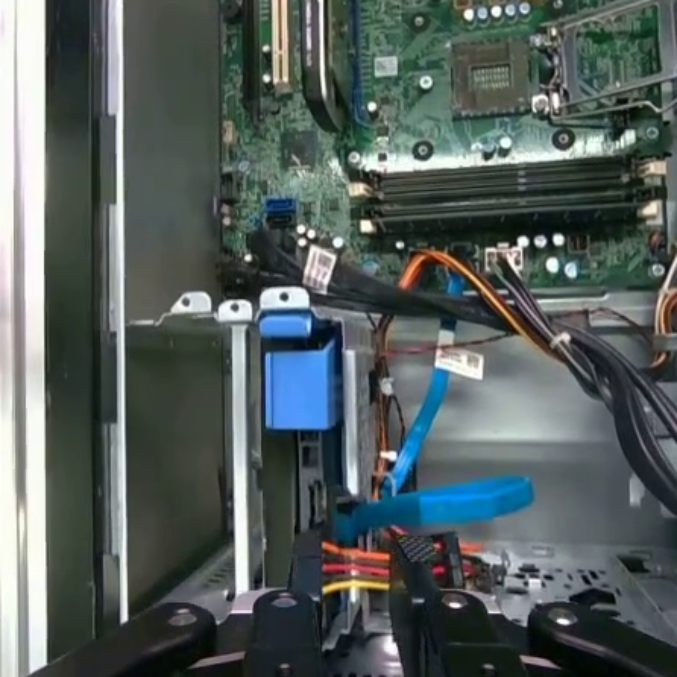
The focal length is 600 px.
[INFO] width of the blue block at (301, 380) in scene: 1.0 in
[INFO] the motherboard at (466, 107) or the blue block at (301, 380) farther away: the motherboard
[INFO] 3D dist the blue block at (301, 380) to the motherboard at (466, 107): 8.4 in
